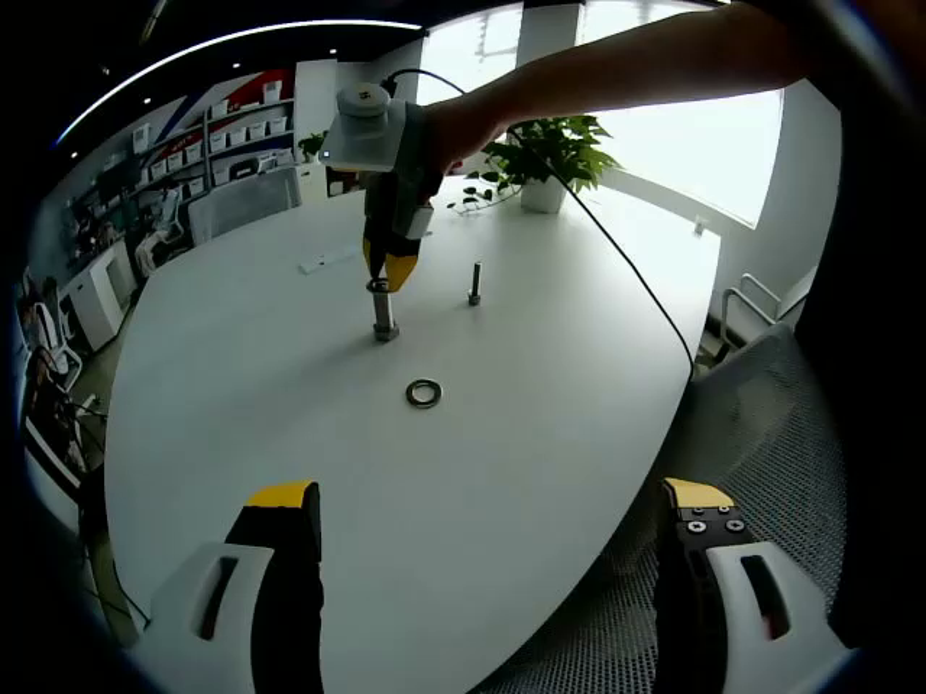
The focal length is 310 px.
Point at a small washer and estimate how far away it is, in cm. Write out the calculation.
Location: (413, 398)
Endpoints: (405, 393), (442, 393)
Size in the image = 442 - 405 = 37 px
Actual size ≈ 3.5 cm
Distance from the camera = focal length · actual size / size in the image = 310 · 3.5 / 37 = 29.3 cm
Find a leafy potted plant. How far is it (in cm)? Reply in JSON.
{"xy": [565, 143], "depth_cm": 70.2}
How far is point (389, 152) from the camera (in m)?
0.187
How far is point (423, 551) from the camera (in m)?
0.177
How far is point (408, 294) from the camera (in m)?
0.421
